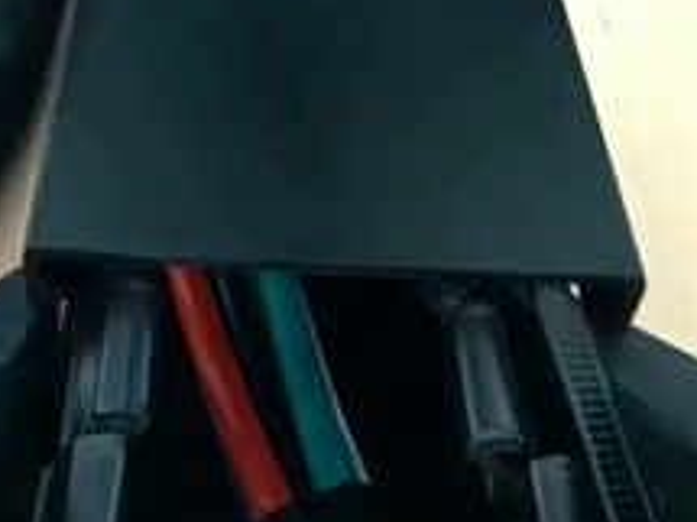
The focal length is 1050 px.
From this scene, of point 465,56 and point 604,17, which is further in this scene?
point 604,17

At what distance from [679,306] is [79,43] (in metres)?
0.094

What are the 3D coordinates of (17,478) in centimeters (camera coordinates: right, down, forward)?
(-2.7, 1.7, 8.3)

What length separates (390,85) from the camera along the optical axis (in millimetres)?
97

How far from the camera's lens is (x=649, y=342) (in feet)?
0.308

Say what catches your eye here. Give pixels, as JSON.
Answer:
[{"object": "cables", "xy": [231, 400]}]

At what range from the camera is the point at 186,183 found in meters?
0.086

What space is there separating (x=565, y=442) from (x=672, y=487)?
0.040 ft

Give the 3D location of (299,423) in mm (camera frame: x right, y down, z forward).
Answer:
(-5, 15, 100)

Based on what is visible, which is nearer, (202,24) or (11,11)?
(202,24)

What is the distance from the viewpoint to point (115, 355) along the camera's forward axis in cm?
8.3

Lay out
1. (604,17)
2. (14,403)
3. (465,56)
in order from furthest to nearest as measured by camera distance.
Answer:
(604,17)
(465,56)
(14,403)

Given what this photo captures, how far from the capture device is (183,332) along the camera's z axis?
0.100m

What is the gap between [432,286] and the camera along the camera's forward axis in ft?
0.302

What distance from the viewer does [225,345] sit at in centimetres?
10.0

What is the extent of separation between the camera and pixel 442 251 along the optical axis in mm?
86

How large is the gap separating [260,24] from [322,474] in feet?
0.139

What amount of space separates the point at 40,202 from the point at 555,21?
0.177ft
